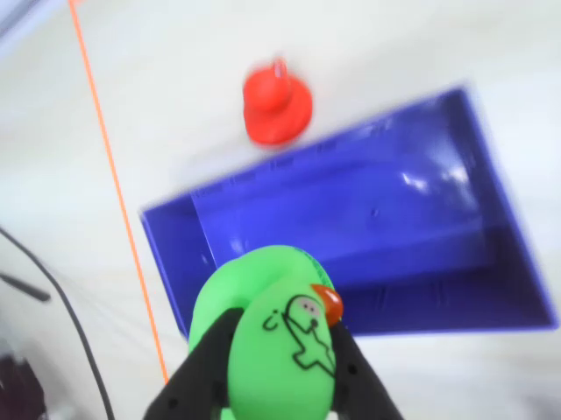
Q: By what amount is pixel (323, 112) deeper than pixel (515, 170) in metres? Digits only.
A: 0.050
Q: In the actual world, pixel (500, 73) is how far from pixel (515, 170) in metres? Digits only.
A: 0.058
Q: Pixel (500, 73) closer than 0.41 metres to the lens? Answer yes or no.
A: Yes
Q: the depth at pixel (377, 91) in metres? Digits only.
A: 0.210
